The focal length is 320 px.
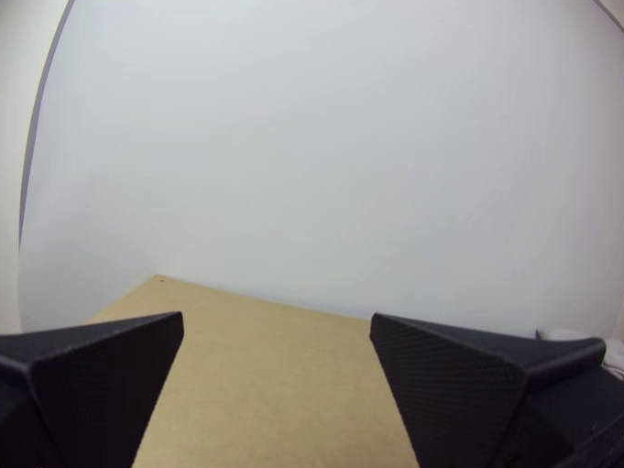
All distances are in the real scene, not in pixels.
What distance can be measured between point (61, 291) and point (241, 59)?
63.2 cm

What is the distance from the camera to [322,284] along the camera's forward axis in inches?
22.91

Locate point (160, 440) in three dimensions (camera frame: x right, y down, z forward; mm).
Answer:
(-116, 167, 192)

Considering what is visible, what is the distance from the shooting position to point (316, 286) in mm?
582

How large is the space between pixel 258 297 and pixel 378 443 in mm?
374

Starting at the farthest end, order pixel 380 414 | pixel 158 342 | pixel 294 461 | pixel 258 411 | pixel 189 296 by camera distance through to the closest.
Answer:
pixel 189 296
pixel 380 414
pixel 258 411
pixel 294 461
pixel 158 342

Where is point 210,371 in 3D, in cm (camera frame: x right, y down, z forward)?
(-10.8, 15.1, 31.1)

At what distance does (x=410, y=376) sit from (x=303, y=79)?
0.552 meters

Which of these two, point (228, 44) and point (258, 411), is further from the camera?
point (228, 44)

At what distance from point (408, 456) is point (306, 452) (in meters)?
0.099

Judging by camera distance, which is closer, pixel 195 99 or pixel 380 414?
pixel 380 414

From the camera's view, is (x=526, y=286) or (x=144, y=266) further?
(x=526, y=286)

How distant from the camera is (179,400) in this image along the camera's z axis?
249 mm

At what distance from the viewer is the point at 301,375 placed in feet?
1.147

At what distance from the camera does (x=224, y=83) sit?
518 mm

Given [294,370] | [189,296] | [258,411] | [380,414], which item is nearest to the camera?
[258,411]

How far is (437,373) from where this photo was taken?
70 millimetres

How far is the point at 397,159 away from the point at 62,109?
0.710m

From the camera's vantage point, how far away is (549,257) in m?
0.626

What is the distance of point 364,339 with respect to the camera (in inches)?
19.41

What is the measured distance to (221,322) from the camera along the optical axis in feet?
1.418

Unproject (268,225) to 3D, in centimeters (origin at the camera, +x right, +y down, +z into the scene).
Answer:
(-7.8, -1.5, 55.9)

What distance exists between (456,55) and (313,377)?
655 mm
